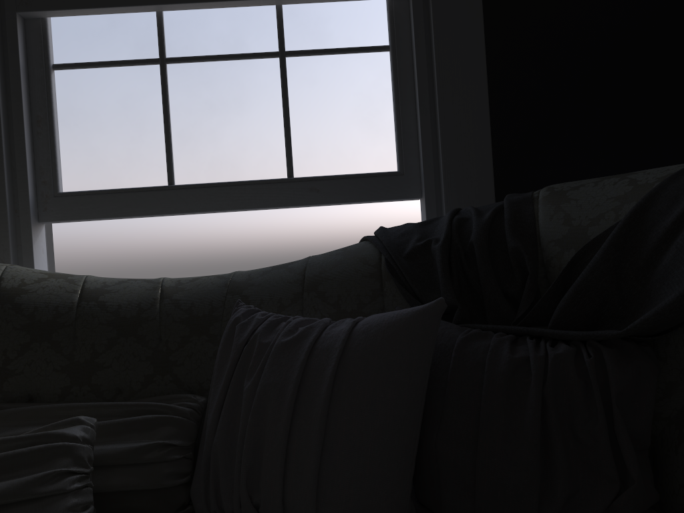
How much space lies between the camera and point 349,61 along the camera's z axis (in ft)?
7.04

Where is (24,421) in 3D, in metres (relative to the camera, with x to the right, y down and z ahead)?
(-0.71, 0.34, 1.33)

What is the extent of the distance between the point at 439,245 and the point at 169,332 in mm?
709

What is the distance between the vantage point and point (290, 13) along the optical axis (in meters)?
2.14

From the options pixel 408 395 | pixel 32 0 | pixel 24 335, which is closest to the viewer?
pixel 408 395

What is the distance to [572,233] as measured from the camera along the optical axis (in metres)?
1.31

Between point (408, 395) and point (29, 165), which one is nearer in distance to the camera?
point (408, 395)

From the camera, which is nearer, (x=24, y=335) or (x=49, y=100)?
(x=24, y=335)

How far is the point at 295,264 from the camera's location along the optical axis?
1.63 metres

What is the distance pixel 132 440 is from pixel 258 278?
52 centimetres

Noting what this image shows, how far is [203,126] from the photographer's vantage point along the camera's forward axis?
6.99 ft

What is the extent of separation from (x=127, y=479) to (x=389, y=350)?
0.61m

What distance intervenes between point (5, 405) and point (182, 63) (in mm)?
1310

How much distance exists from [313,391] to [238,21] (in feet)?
5.06

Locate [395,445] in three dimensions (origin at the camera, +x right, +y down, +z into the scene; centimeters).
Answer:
(10, 32, 109)

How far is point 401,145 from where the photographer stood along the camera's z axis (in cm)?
213

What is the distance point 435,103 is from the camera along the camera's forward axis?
209cm

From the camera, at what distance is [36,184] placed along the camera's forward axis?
6.85 ft

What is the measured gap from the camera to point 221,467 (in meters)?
1.17

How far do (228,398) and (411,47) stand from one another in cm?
147

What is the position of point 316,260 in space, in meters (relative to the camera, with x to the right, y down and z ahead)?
(-0.07, -0.02, 1.62)

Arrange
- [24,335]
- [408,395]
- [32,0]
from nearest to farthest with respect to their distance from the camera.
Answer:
[408,395] → [24,335] → [32,0]
